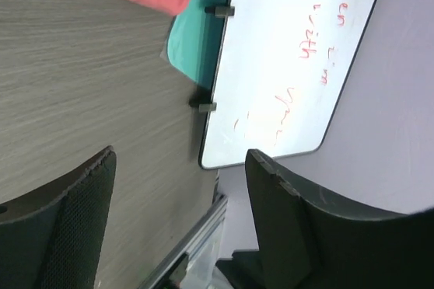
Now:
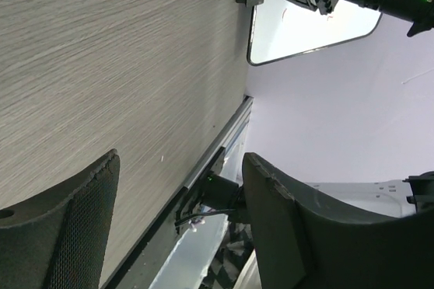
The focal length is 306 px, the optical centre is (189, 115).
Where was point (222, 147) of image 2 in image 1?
[184, 254]
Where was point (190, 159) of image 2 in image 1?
[140, 274]
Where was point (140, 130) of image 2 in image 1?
hidden
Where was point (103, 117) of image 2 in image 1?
hidden
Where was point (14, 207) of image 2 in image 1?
on the gripper
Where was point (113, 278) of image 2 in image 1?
out of view
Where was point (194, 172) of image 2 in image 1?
[147, 285]
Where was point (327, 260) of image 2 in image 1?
on the gripper
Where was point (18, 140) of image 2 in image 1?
out of view
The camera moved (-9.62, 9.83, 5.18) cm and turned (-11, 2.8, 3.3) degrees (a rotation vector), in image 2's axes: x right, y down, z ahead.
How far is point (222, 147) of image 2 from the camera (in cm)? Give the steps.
Match in image 1: (184, 254)
Lens distortion: small
Without the rotation = (184, 254) rotated by (11, -2.8, -3.3) degrees = (176, 189)
Parallax in x = 176 - 222 = -46 px
Pixels from centre = 176 - 189 = -13 px
Depth = (focal length * move right - pixels from centre * move ahead) / parallax = (306 * (-9.62) - (-13) * 5.18) / (-46) = (-2943.72 - (-67.34)) / (-46) = -2876.38 / (-46) = 62.5 cm
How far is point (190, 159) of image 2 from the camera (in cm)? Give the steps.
Match in image 1: (140, 274)
Lens distortion: small
Without the rotation = (140, 274) rotated by (11, -2.8, -3.3) degrees = (136, 209)
Parallax in x = 136 - 190 = -54 px
Pixels from centre = 136 - 189 = -53 px
Depth = (focal length * move right - pixels from centre * move ahead) / parallax = (306 * (-9.62) - (-53) * 5.18) / (-54) = (-2943.72 - (-274.54)) / (-54) = -2669.18 / (-54) = 49.4 cm
